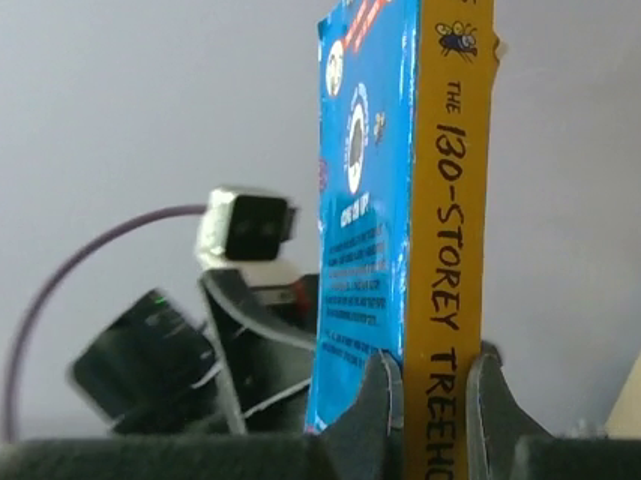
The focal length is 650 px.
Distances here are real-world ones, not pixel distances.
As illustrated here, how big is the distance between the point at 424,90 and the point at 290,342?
0.698 ft

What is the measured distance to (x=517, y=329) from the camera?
0.644 meters

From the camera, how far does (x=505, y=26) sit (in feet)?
1.731

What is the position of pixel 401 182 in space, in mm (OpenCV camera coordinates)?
(17, -12, 137)

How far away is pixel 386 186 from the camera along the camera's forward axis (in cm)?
15.3

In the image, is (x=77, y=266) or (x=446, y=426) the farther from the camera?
(x=77, y=266)

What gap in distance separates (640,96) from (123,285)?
53.2 centimetres

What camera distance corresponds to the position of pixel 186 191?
25.64 inches

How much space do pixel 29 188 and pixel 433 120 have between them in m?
0.626

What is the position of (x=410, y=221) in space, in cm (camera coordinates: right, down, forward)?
(1.9, -0.4, 13.2)

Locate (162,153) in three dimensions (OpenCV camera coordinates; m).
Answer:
(-0.142, -0.081, 0.640)

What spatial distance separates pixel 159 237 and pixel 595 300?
1.419 ft

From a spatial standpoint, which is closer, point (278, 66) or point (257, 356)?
point (257, 356)

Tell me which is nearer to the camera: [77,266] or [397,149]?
[397,149]

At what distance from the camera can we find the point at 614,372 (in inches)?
25.23

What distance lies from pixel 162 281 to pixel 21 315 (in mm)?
166

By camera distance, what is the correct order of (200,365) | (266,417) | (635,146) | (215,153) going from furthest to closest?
1. (215,153)
2. (635,146)
3. (200,365)
4. (266,417)

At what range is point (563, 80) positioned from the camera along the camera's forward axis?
0.534 metres

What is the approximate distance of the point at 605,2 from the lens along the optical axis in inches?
19.73

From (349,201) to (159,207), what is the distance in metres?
0.484

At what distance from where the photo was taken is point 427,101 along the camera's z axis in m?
0.131

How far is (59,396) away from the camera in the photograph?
781 millimetres

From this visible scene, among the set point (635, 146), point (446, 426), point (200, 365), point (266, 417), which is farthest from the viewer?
point (635, 146)
